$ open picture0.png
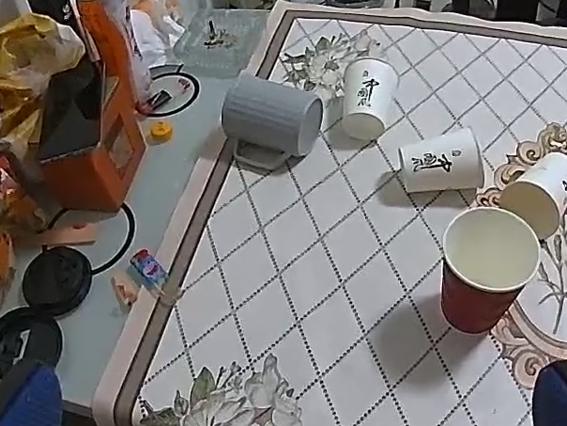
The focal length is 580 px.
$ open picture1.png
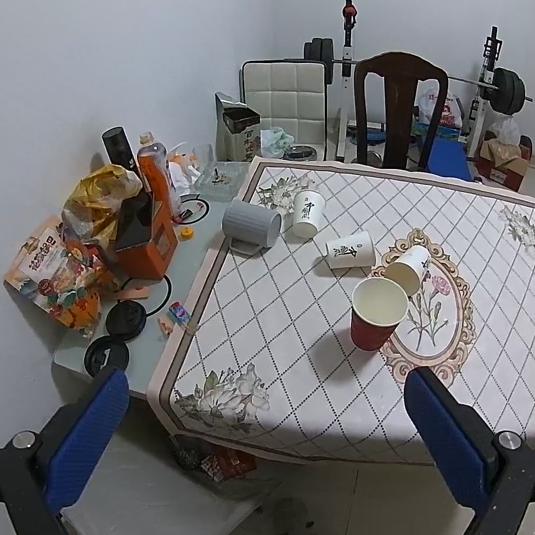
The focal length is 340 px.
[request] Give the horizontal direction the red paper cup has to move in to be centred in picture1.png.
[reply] Left.
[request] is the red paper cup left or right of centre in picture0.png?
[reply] Right.
